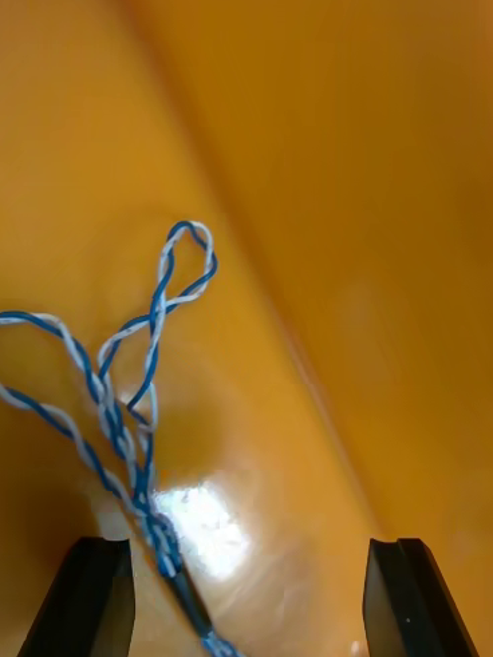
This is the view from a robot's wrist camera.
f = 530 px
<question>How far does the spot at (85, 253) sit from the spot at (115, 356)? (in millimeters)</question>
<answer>roughly 20 mm</answer>
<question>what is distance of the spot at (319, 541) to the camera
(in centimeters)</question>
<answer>It's 14.4 cm away.</answer>
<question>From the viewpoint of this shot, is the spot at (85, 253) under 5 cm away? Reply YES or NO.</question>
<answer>NO.</answer>
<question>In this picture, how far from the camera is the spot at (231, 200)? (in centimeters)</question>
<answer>10.6 cm.</answer>
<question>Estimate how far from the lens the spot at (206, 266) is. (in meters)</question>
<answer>About 0.109 m from the camera.</answer>
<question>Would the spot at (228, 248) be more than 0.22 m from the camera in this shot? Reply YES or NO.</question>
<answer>NO.</answer>
